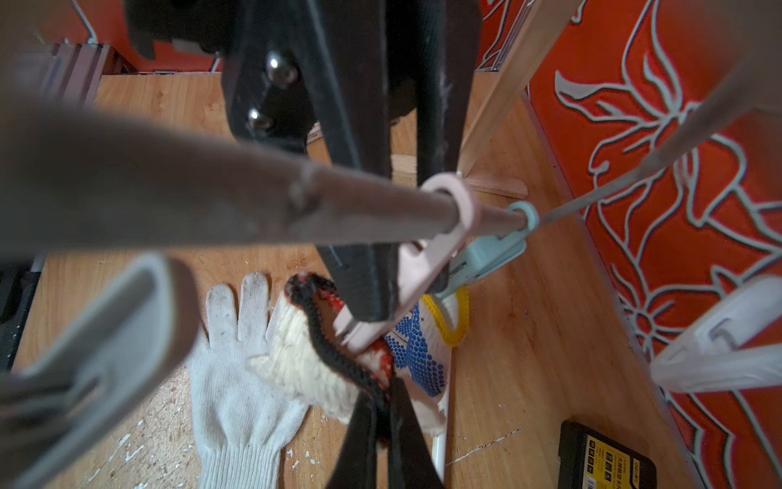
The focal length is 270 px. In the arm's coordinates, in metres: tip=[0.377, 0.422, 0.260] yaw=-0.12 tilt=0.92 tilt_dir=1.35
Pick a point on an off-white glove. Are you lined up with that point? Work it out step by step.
Off-white glove: at (304, 363)
Going straight down, the gripper lands at: (355, 385)
Gap right in the picture ~ -0.027 m
Gap up in the picture ~ 0.008 m
Picture right, in the arm's axes = (cos(yaw), sin(yaw)) = (cos(-0.12), sin(-0.12)) = (0.993, -0.120)
Picture up, in the arm's axes = (-sin(yaw), cos(yaw)) = (0.120, 0.993)
Move = gap right * picture right + gap up * picture up = -0.027 * (0.993, -0.120) + 0.008 * (0.120, 0.993) = (-0.026, 0.011) m
New position = tip + move = (0.377, 0.422) + (-0.026, 0.011) = (0.351, 0.433) m
Length of the move = sqrt((-0.026)**2 + 0.011**2) = 0.028 m
Lined up (within 0.02 m)? 0.028 >= 0.02, so no
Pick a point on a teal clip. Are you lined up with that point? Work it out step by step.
Teal clip: at (487, 254)
Going straight down, the gripper lands at: (355, 385)
Gap right in the picture ~ 0.052 m
Gap up in the picture ~ 0.056 m
Picture right, in the arm's axes = (cos(yaw), sin(yaw)) = (cos(-0.12), sin(-0.12)) = (0.993, -0.120)
Picture up, in the arm's axes = (-sin(yaw), cos(yaw)) = (0.120, 0.993)
Move = gap right * picture right + gap up * picture up = 0.052 * (0.993, -0.120) + 0.056 * (0.120, 0.993) = (0.058, 0.049) m
New position = tip + move = (0.377, 0.422) + (0.058, 0.049) = (0.435, 0.471) m
Length of the move = sqrt(0.058**2 + 0.049**2) = 0.076 m
Lined up (within 0.02 m)? 0.076 >= 0.02, so no
